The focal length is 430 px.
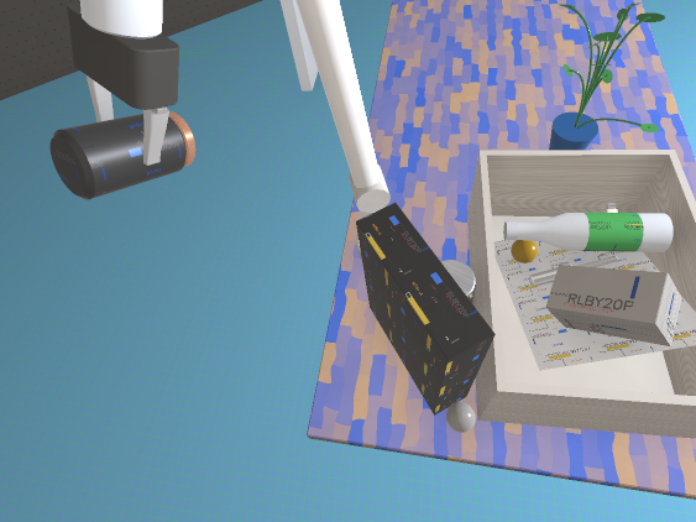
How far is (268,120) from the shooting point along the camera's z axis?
208.1 centimetres

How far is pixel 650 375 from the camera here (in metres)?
0.673

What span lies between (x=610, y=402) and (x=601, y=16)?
1.105m

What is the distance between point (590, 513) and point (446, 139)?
103.0cm

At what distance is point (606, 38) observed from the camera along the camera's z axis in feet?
2.483

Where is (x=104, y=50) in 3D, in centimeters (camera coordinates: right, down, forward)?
(-24.5, -21.2, 43.4)

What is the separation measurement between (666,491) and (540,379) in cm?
20.4

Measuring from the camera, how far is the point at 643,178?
72.9 cm

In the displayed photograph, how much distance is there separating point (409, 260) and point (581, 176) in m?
0.417

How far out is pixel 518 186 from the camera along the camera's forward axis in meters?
0.776

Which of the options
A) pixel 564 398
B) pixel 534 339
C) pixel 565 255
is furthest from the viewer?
pixel 565 255

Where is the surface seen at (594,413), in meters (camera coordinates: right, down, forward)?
(0.320, 0.198, 0.568)

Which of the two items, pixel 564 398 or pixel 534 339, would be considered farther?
pixel 534 339

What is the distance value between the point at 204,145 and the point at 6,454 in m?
1.385

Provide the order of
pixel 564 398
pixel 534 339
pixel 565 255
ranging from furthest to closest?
pixel 565 255
pixel 534 339
pixel 564 398

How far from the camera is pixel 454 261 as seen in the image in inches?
27.69

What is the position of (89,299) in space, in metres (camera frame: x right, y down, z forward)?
(-0.983, 0.147, 1.661)

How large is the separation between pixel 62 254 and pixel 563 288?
1.905 metres

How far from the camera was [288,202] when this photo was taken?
180.2 centimetres

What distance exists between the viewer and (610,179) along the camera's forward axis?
2.426 ft

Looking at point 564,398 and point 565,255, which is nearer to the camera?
point 564,398

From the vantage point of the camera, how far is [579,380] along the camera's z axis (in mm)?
681

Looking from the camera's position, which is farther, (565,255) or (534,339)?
(565,255)
